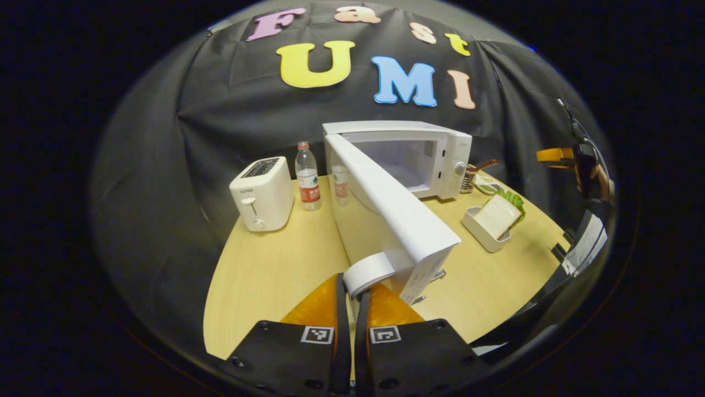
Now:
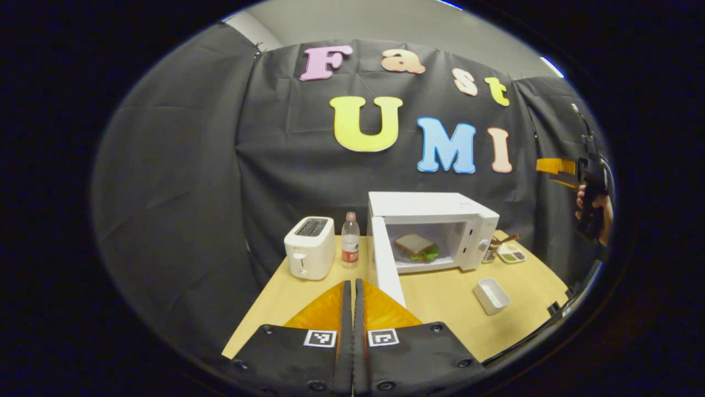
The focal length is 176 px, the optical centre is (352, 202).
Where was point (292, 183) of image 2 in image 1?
[238, 132]
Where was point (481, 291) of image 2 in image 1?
[473, 223]
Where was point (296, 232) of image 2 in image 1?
[244, 176]
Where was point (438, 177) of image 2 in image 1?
[397, 108]
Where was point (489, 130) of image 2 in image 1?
[449, 71]
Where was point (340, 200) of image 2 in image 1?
[292, 140]
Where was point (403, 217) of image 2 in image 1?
[363, 133]
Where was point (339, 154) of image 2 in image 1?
[287, 95]
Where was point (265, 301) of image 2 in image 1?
[226, 265]
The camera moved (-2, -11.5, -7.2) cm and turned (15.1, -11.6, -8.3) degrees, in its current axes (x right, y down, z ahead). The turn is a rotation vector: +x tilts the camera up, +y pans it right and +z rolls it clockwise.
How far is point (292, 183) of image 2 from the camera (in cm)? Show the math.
Same point in image 1: (238, 132)
Lens distortion: too large to triangulate
Depth ≈ 79.6 cm
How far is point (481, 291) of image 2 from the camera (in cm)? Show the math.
Same point in image 1: (473, 223)
Lens distortion: too large to triangulate
Depth ≈ 39.3 cm
